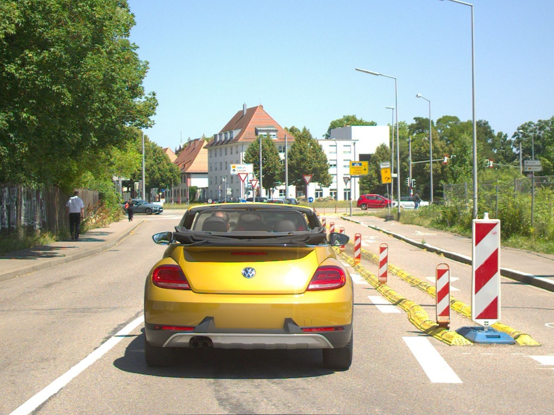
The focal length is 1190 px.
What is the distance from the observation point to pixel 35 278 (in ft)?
78.2

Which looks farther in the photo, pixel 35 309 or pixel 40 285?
pixel 40 285

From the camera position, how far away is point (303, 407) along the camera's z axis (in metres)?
8.75

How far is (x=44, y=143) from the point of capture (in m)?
29.2

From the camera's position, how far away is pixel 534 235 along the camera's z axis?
115 feet

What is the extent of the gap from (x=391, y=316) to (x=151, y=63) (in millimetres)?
27956

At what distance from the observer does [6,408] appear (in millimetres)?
8520

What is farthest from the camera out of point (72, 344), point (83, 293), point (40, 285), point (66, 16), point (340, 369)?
point (66, 16)

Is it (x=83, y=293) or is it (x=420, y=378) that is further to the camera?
(x=83, y=293)

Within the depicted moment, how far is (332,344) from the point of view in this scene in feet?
30.1

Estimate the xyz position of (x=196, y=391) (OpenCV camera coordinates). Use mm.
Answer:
(-632, 1437, 9327)

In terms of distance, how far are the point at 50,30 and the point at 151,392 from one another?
19.7 m

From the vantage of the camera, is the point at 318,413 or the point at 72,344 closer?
the point at 318,413

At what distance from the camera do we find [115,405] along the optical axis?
868 centimetres

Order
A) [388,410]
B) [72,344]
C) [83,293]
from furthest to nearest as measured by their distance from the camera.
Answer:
[83,293], [72,344], [388,410]

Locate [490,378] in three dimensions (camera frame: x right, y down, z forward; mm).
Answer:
(1832, 1458, 10227)

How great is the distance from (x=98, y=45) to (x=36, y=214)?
1183 cm

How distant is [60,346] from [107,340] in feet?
2.17

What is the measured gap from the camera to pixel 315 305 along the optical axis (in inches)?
363

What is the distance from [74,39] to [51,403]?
65.6ft

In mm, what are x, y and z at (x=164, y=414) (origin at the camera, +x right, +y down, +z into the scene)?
(-799, 1461, 8410)

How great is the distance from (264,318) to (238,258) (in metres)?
0.52

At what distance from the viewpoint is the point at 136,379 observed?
9.54 meters
